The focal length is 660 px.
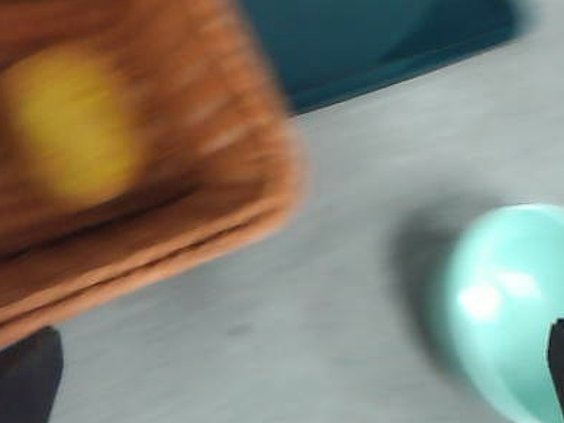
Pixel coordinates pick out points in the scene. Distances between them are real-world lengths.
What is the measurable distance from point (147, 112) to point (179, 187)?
43 millimetres

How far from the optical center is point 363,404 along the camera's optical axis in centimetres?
35.0

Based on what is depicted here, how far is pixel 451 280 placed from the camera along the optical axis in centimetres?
36.3

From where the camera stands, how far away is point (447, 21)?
1.458ft

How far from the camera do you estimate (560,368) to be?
0.116 metres

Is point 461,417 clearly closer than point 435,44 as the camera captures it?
Yes

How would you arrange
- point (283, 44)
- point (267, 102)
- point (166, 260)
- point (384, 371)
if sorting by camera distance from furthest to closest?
1. point (283, 44)
2. point (384, 371)
3. point (267, 102)
4. point (166, 260)

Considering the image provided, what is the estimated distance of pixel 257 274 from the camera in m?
0.347

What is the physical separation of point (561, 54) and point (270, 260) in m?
0.290

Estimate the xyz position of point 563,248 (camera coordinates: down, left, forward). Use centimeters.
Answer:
(2.2, -16.6, 38.4)

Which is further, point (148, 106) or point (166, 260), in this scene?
point (148, 106)

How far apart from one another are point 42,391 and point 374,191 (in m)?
0.291

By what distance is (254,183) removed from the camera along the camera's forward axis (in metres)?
0.303

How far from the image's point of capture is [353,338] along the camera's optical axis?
0.358 m

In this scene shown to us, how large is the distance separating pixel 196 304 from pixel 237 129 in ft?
0.295

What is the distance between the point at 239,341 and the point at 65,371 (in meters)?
0.082

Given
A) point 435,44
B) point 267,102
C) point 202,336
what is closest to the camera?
point 267,102

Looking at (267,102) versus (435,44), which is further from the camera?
(435,44)

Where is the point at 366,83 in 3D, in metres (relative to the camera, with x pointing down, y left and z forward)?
(-0.080, -0.052, 0.404)

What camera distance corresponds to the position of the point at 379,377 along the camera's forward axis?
0.358 m

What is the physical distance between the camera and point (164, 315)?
0.323 meters

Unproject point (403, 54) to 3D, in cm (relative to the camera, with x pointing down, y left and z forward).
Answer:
(-10.2, -7.9, 42.1)

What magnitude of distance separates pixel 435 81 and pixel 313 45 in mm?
90
